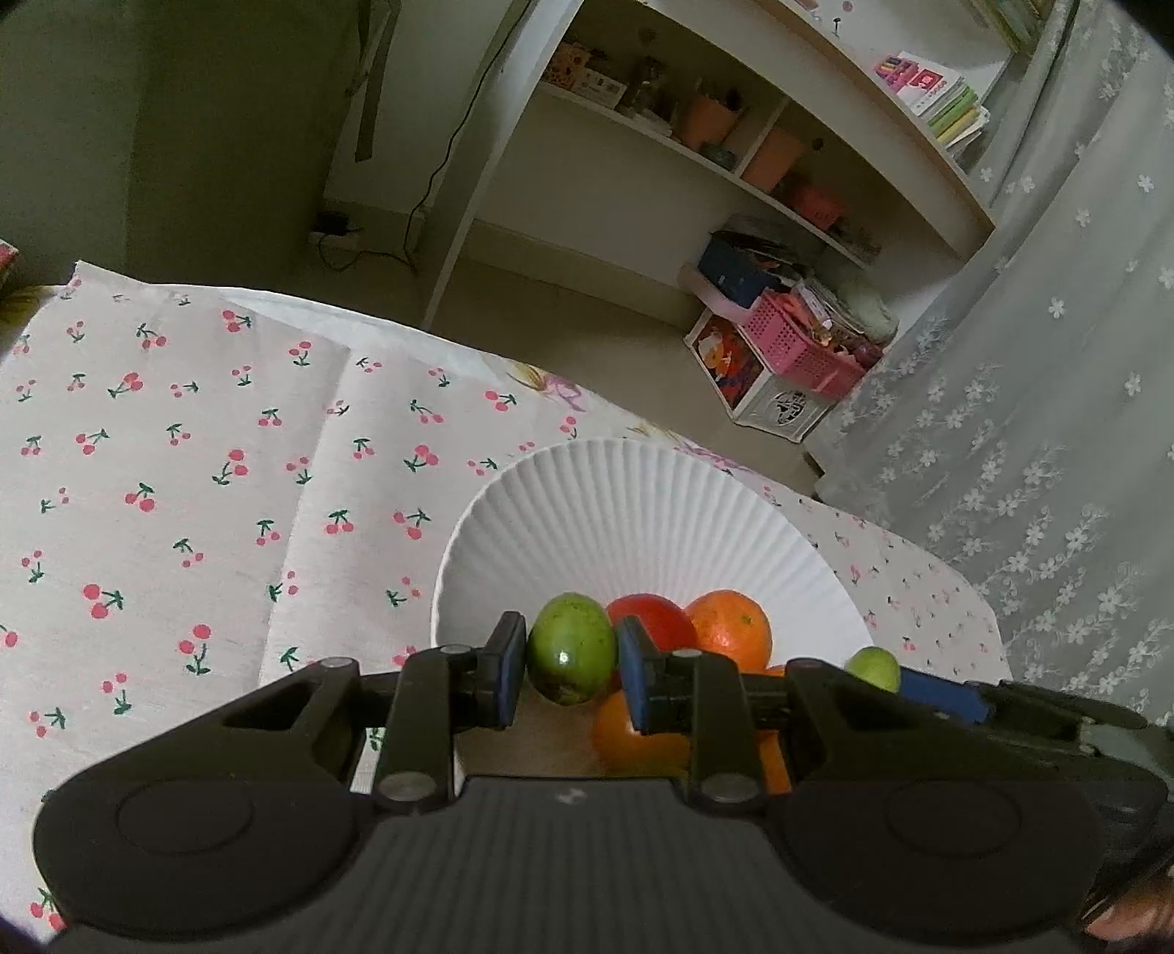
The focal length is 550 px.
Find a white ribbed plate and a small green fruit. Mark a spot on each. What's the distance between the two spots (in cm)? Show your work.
White ribbed plate: pixel (646, 507), depth ≈ 24.1 cm
Small green fruit: pixel (571, 646), depth ≈ 14.3 cm
Offset in the image plane ≈ 4.9 cm
Depth offset = 24.1 - 14.3 = 9.8 cm
Straight-line distance = √(offset in the image plane² + depth offset²) = √(4.9² + 9.8²) = 11.0 cm
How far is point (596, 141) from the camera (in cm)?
96.3
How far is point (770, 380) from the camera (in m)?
1.096
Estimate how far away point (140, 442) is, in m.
0.173
